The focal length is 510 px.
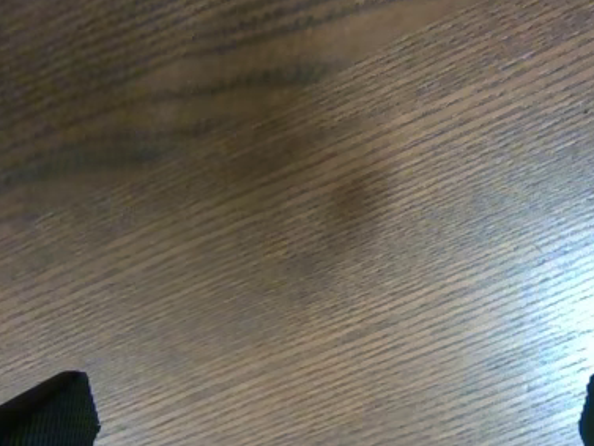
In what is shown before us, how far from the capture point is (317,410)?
0.534 feet

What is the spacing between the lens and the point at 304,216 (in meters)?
0.150

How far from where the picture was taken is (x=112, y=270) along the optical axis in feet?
0.525

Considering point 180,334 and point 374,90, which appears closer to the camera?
point 374,90

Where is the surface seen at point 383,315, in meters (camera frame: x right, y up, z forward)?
(0.026, -0.028, 0.154)

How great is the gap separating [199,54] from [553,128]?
3.97 inches

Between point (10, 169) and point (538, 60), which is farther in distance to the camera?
point (10, 169)

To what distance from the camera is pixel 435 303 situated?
15.1 cm

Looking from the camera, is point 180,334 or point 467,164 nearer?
point 467,164

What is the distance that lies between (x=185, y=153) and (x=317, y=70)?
1.76 inches

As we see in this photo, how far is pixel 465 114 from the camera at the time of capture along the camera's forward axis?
0.139 m

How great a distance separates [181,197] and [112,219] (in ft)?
0.074

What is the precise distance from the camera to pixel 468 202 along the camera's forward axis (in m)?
0.144

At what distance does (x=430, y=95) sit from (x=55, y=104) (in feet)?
0.351

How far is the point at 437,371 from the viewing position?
156 millimetres

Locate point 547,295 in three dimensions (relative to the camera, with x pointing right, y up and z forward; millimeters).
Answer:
(74, -22, 147)

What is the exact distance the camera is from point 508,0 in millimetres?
131

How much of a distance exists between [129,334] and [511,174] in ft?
0.410

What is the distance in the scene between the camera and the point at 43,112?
152 mm

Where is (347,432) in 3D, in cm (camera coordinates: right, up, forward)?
(1.6, -6.7, 16.3)

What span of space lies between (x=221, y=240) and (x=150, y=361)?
4.7 cm
